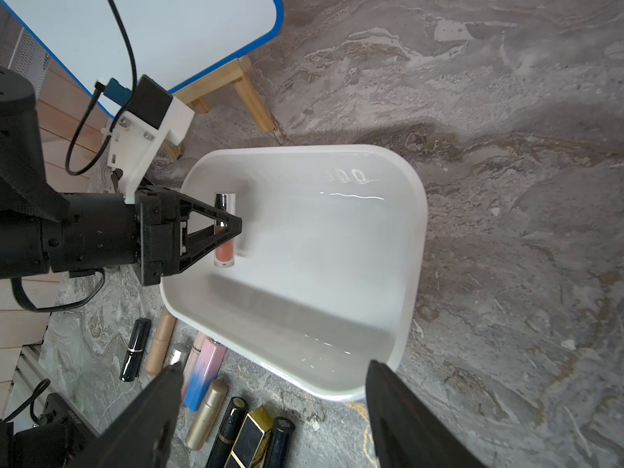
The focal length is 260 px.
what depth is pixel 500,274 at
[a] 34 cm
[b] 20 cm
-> [b] 20 cm
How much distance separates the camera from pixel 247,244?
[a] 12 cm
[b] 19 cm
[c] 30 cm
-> [c] 30 cm
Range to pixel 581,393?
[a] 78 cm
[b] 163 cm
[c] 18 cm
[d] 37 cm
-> [c] 18 cm
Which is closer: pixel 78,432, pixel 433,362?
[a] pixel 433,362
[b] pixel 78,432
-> [a] pixel 433,362
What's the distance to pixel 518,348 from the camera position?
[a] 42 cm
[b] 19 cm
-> [b] 19 cm
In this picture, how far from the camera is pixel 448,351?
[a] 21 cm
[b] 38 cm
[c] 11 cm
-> [a] 21 cm
